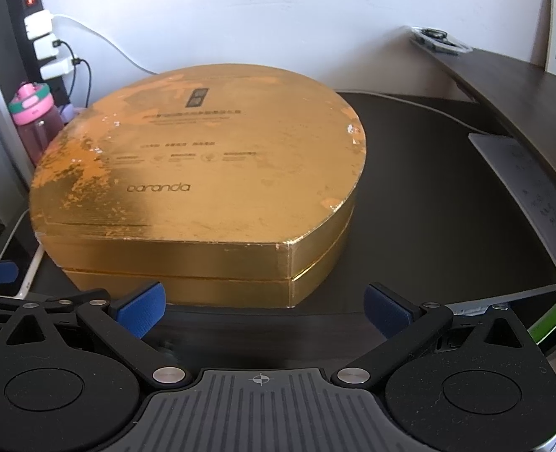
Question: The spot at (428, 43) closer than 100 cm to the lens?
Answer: yes

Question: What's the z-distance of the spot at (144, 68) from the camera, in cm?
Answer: 55.2 cm

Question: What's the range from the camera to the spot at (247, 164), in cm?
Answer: 26.2 cm

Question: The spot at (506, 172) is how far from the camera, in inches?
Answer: 15.8 in

